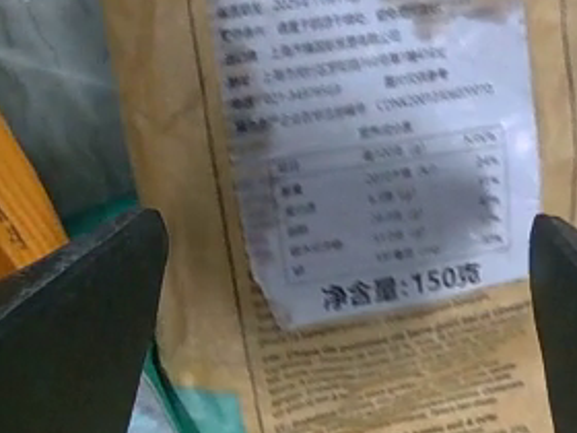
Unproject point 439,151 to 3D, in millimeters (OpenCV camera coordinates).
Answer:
(30, -13, 156)

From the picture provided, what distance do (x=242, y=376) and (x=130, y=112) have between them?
0.193 ft

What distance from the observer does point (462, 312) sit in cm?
17.2

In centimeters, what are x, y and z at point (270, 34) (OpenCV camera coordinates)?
(-0.3, -3.4, 14.9)

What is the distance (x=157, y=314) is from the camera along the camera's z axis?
0.169 metres

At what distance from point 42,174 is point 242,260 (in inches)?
2.05

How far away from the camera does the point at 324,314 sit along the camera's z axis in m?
0.168

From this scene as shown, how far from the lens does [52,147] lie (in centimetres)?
18.1

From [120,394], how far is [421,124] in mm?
72

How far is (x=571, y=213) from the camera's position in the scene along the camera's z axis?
16.5cm

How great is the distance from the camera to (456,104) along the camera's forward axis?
0.503ft

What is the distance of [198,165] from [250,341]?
0.038 meters

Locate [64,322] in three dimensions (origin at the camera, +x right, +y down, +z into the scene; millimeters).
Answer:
(-29, 14, 112)

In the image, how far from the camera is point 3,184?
167 millimetres

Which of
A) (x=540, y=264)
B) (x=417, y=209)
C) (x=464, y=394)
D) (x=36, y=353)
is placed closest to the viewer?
(x=36, y=353)

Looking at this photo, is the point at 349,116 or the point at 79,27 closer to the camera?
the point at 349,116

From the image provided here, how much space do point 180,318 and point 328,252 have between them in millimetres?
33

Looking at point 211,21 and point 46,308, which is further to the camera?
point 211,21

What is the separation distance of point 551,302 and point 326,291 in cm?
5.0

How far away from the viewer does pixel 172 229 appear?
161 mm

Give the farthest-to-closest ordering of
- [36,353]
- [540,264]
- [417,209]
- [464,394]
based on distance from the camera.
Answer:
[464,394] > [417,209] > [540,264] > [36,353]

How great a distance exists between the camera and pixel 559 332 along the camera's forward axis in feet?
0.412

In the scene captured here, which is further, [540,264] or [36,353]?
[540,264]
